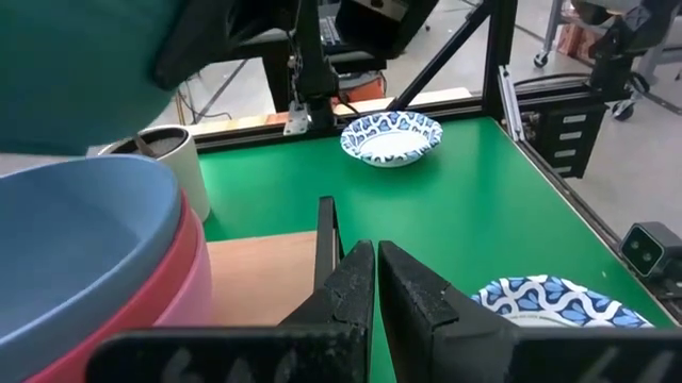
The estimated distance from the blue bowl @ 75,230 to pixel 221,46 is 0.171 m.
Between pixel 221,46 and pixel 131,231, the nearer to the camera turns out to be pixel 221,46.
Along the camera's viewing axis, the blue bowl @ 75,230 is 0.220 m out.
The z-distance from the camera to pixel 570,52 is 3.315 m.
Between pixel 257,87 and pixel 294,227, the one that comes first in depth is pixel 294,227.
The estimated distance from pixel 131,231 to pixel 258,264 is 0.091 m.
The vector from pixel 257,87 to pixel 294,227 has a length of 3.553 m.
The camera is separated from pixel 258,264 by 0.270 m.
